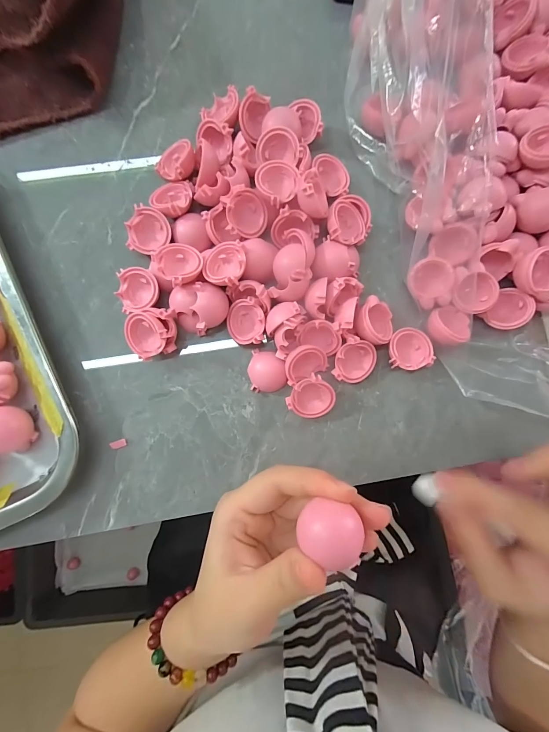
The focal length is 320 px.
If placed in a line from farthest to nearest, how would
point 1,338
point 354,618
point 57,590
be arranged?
point 57,590
point 354,618
point 1,338

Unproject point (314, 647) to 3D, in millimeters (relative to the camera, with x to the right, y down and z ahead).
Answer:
(29, 203, 228)

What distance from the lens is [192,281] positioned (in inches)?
8.01

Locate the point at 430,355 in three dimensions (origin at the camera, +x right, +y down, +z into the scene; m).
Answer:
(0.107, -0.007, 0.216)

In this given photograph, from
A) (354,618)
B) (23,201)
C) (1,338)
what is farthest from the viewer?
(354,618)

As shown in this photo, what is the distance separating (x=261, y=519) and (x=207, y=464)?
2.54 inches

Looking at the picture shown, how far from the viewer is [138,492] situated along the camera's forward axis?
216 millimetres

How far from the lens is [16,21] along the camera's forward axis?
0.649 feet

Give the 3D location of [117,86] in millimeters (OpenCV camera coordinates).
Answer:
(-118, -209, 237)

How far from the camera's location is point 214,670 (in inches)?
8.19

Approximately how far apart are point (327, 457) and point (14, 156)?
1.032 feet

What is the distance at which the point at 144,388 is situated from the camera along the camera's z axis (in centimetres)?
22.1

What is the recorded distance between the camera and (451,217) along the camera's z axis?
8.40 inches

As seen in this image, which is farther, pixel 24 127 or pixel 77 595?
pixel 77 595

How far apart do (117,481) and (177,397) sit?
0.229 ft

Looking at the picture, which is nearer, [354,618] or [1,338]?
[1,338]

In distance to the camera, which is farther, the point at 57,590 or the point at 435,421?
the point at 57,590

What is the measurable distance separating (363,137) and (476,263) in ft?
0.398

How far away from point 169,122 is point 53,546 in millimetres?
1058

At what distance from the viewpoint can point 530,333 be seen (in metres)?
0.241

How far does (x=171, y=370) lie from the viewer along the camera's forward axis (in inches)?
8.83

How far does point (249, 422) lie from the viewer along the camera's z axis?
8.79 inches

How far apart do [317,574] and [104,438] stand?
0.543 ft
